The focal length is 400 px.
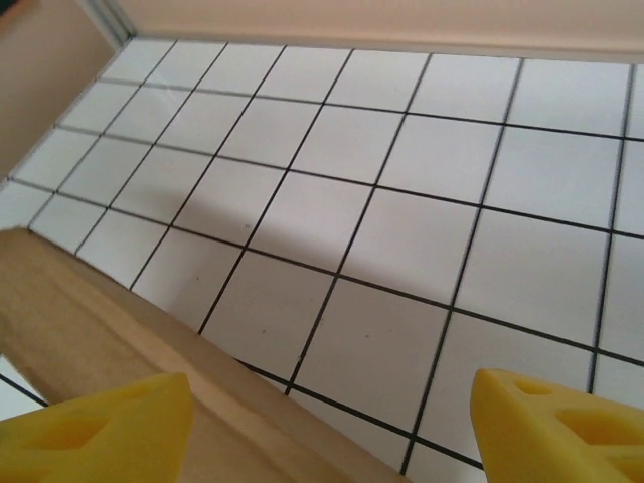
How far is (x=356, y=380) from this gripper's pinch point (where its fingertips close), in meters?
0.224

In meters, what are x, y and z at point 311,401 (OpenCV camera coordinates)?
(-0.008, 0.120, 0.305)

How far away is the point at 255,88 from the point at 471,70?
0.263 m

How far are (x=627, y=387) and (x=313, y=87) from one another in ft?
1.384

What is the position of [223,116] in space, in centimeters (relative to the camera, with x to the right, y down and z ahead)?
(-12.3, -16.3, 49.8)

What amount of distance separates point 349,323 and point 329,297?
0.098 ft

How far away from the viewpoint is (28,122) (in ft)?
1.941

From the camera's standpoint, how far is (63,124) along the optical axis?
1.904 ft

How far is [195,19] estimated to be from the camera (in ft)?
2.016

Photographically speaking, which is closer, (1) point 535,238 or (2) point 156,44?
(1) point 535,238

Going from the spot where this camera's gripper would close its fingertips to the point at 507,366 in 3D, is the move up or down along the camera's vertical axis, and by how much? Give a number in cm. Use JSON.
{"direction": "down", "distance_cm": 5.3}

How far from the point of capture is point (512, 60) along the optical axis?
426 mm

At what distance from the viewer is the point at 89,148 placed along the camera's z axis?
1.758ft

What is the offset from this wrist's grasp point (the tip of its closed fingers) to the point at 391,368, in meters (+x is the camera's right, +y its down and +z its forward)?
(0.051, 0.059, 0.209)

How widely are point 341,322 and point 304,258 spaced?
7.3 centimetres

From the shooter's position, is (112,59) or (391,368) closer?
(391,368)

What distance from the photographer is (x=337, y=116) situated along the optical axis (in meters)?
0.450

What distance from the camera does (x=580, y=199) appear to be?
332 mm

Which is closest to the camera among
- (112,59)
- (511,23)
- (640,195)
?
(640,195)

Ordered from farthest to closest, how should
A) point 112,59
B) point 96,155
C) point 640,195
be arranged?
point 112,59 → point 96,155 → point 640,195

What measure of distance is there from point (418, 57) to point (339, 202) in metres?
0.216

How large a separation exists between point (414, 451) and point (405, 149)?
27.3 cm

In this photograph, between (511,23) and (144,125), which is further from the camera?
(144,125)

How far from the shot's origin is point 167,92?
0.556 metres

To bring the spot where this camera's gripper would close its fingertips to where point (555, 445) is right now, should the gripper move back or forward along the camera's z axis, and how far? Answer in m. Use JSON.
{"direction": "back", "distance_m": 0.033}

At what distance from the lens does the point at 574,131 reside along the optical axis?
36.5cm

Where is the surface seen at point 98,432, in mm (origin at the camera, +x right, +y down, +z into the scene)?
(-37, 31, 66)
